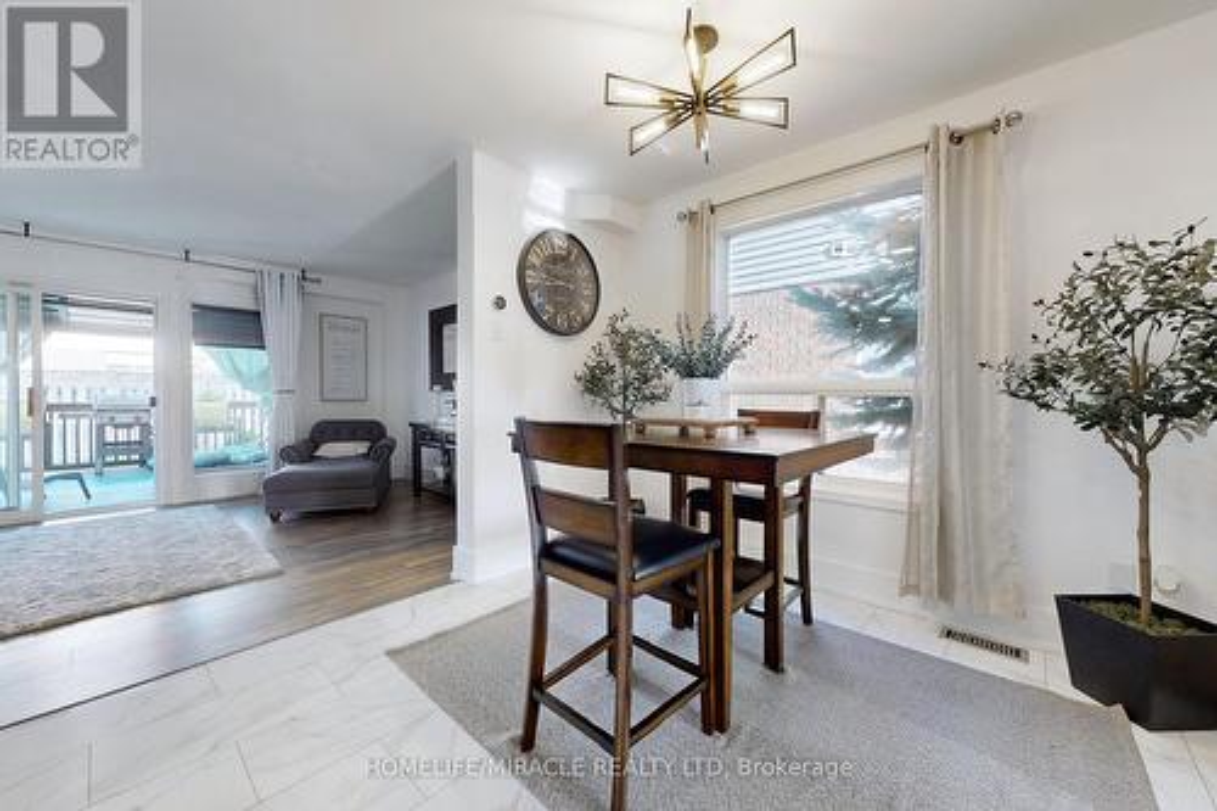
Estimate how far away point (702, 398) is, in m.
1.84
